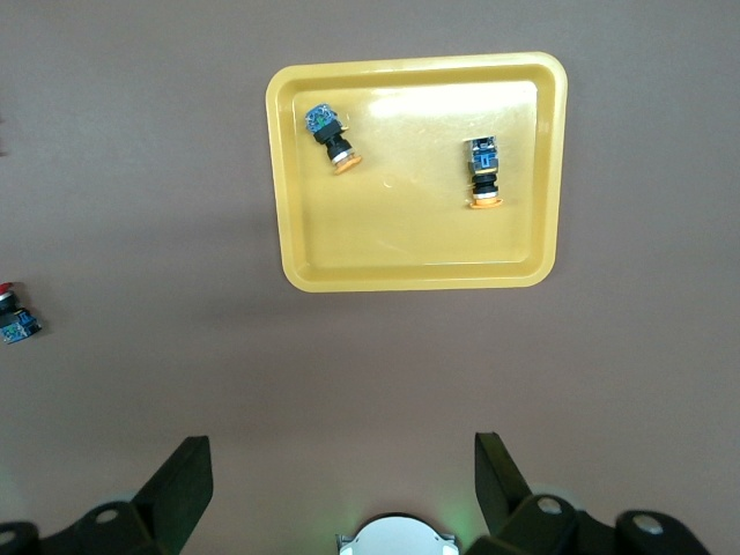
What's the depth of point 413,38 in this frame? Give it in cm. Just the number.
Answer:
49.8
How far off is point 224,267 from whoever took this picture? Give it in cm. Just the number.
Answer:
59.2
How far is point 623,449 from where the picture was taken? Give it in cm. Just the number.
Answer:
63.2
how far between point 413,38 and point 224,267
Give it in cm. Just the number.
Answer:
36.3
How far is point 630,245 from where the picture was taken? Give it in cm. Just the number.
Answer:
54.9
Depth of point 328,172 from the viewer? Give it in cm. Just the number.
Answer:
54.8
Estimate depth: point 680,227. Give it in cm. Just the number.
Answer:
53.8
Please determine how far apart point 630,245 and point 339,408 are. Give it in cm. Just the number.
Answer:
44.1
